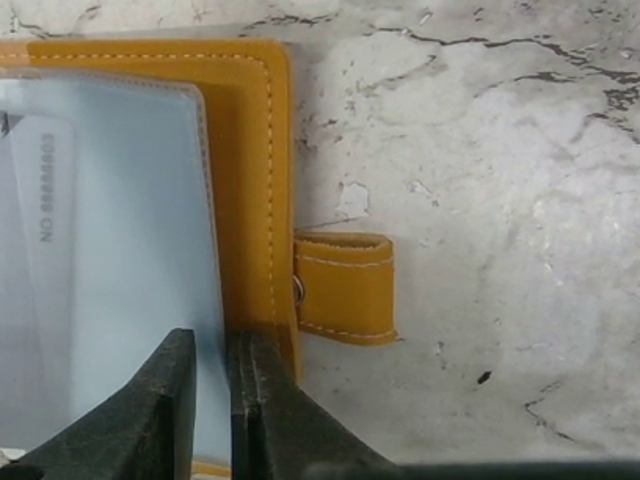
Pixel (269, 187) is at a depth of 13.7cm.
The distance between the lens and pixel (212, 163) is 13.7cm.
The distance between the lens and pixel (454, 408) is 15.4cm.
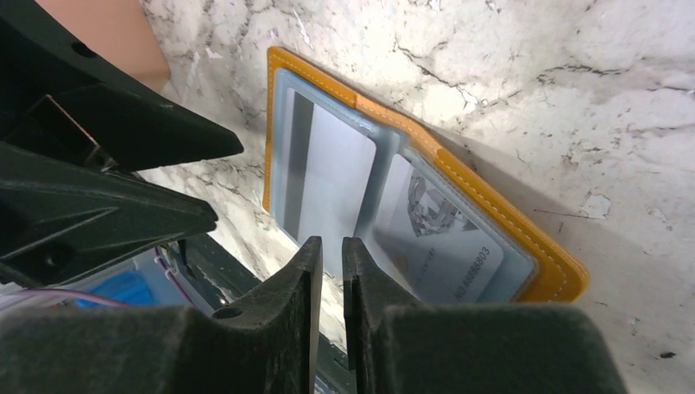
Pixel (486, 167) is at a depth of 11.9cm.
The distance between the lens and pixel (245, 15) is 17.7cm.
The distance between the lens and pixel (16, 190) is 12.4cm.
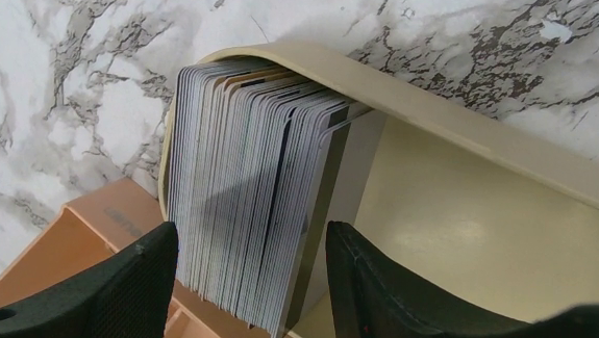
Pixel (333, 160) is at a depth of 14.1cm.
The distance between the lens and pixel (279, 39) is 18.7cm.
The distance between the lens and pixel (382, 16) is 16.6cm.
